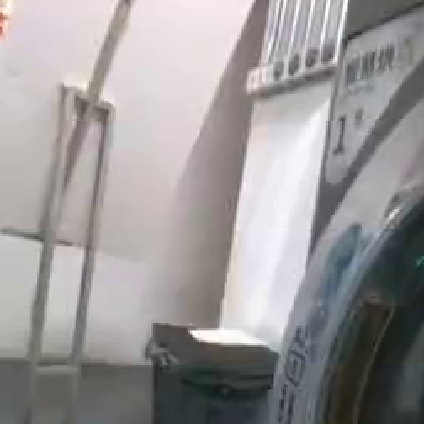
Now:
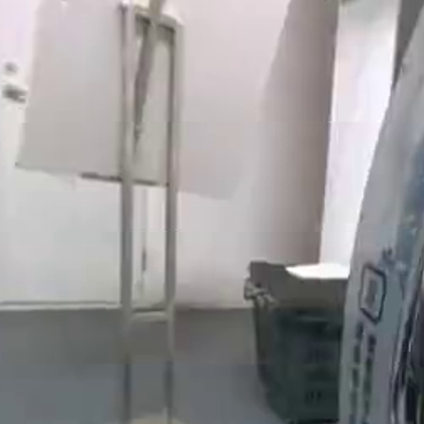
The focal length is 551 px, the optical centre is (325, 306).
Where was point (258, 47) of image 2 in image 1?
[182, 133]
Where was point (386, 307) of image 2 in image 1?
[302, 375]
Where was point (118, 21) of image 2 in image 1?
[58, 98]
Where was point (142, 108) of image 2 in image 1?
[70, 176]
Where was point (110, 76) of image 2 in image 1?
[43, 146]
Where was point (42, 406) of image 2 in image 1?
out of view
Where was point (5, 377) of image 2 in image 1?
out of view
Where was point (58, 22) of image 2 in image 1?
[1, 95]
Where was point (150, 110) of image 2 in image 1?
[77, 178]
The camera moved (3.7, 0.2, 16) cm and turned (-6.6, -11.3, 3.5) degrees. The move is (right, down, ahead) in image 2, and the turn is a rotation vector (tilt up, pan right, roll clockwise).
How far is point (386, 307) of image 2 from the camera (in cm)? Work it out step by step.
Match in image 1: (302, 375)
Lens distortion: small
With the camera's turn undone = (302, 375) rotated by (6.6, 11.3, -3.5) degrees = (414, 309)
Shift in x = 414 − 386 = 28 px
Pixels from centre = 414 − 325 = 89 px
Depth = (focal length × move right − pixels from centre × move ahead) / shift = (551 × 3.7 − 89 × 16) / 28 = (2038.7 − 1424) / 28 = 614.7 / 28 = 22.0 cm
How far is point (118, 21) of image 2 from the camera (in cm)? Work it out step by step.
Match in image 1: (58, 98)
Lens distortion: small
With the camera's turn undone = (58, 98) rotated by (6.6, 11.3, -3.5) degrees = (159, 54)
Shift in x = 159 − 118 = 41 px
Pixels from centre = 159 − 325 = -166 px
Depth = (focal length × move right − pixels from centre × move ahead) / shift = (551 × 3.7 − (-166) × 16) / 41 = (2038.7 − (-2656)) / 41 = 4694.7 / 41 = 114.5 cm
